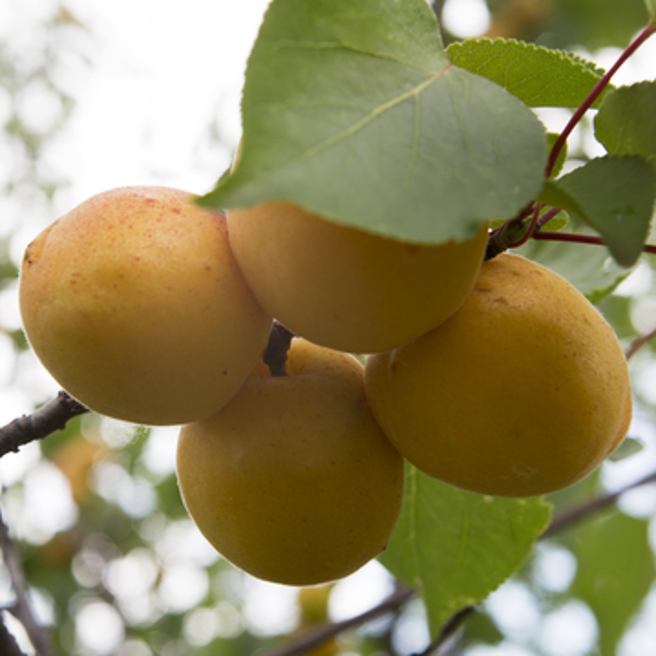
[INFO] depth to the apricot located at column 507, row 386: 20 cm.
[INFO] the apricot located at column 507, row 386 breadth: 4 cm.
